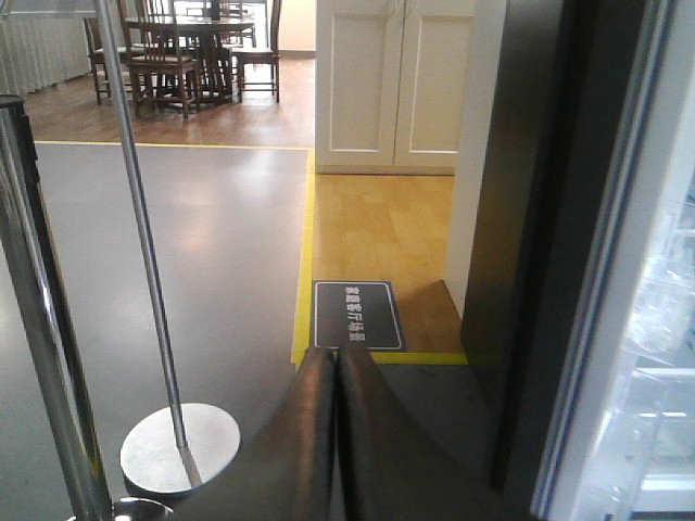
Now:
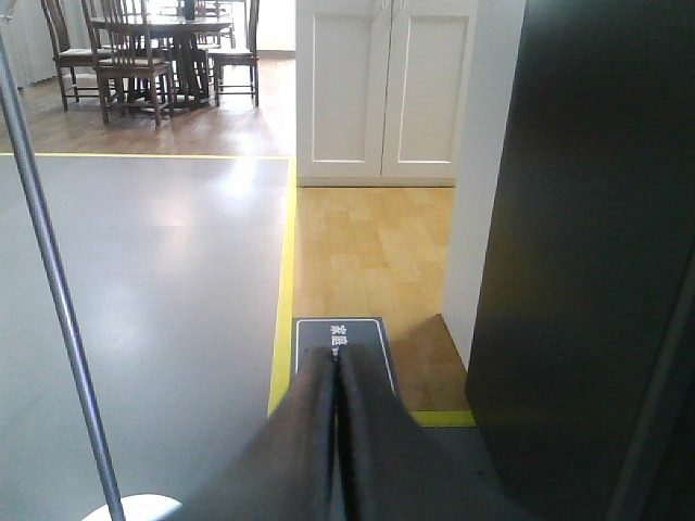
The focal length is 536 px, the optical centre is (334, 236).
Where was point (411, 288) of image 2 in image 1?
[417, 259]
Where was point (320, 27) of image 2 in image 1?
[339, 26]
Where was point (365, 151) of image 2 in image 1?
[379, 142]
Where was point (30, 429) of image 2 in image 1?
[93, 359]
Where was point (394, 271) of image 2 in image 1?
[403, 246]
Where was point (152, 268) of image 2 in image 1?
[187, 239]
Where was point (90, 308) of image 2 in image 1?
[136, 270]
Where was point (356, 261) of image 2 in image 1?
[369, 236]
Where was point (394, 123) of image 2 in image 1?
[406, 115]
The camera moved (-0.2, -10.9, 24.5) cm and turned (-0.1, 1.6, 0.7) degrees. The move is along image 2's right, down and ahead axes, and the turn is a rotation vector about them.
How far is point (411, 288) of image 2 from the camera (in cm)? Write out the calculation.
Match in image 1: (417, 259)
Lens distortion: small
Corrected for the turn = (417, 259) rotated by (0.1, -1.6, -0.7) degrees = (402, 257)
Disparity in y = 257 - 288 = -31 px
Pixels from centre = 257 - 236 = 21 px
Depth = (focal length * move down - pixels from centre * move ahead) / disparity = (536 * (-10.9) - 21 * 24.5) / (-31) = (-5842.4 - 514.5) / (-31) = -6356.9 / (-31) = 205.1 cm
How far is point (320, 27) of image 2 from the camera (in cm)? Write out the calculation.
Match in image 1: (339, 26)
Lens distortion: small
Corrected for the turn = (339, 26) rotated by (0.1, -1.6, -0.7) degrees = (321, 25)
Disparity in y = 25 - 27 = -2 px, too small to triangulate
Depth ≈ 276.3 cm
